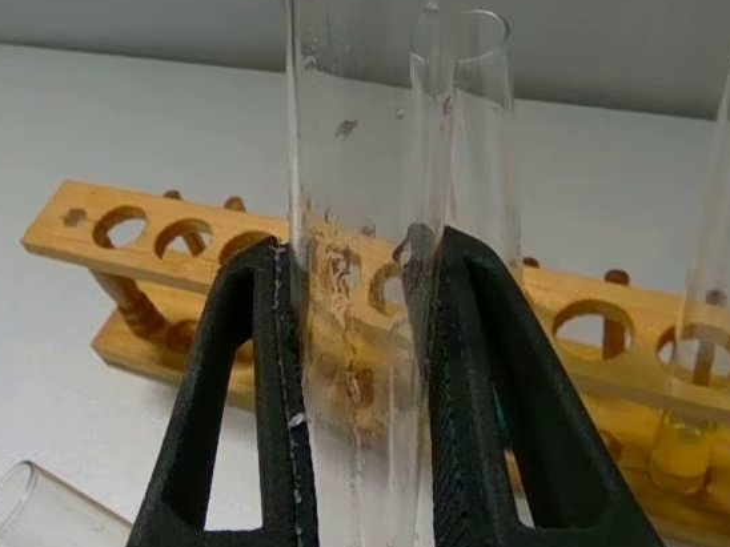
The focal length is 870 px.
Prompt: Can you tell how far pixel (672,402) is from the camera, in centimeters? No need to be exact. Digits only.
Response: 24

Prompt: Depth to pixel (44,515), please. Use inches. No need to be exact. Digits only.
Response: 7

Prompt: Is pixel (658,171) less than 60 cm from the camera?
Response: yes

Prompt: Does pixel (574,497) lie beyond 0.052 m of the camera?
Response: yes

